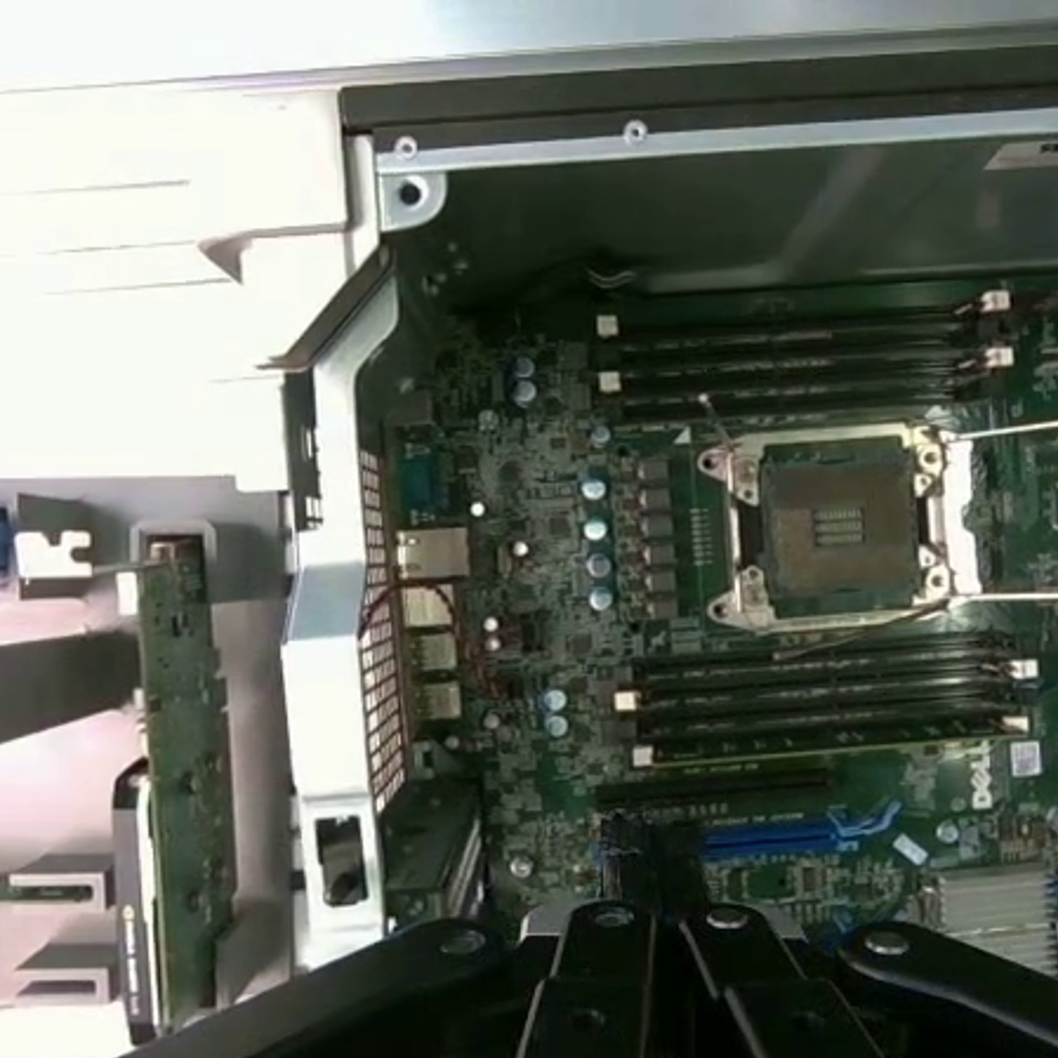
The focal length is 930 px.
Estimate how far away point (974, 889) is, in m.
0.354
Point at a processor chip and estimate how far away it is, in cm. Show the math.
Pixel: (840, 519)
Edges: (764, 532), (914, 521)
Size in the image = sqrt((914 - 764)^2 + (532 - 521)^2) = 150 px
True size ≈ 5.7 cm
Distance = focal length * true size / size in the image = 930 * 5.7 / 150 = 35.3 cm
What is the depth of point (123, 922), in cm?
29.2
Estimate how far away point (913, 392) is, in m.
0.349
